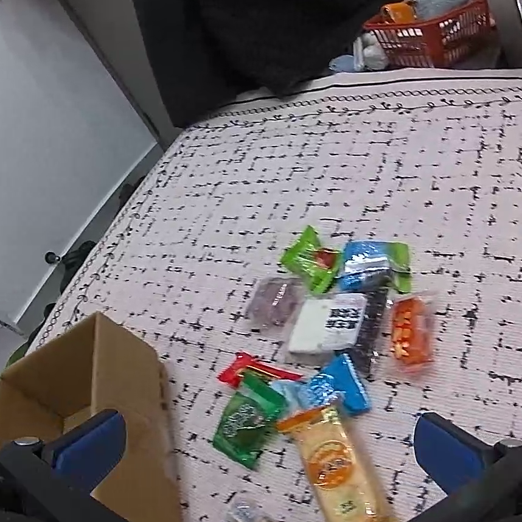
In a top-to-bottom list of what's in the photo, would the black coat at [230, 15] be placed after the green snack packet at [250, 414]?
No.
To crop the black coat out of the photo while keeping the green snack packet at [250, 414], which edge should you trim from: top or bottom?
Top.
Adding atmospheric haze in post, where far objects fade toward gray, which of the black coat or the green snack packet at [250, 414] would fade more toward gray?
The black coat.
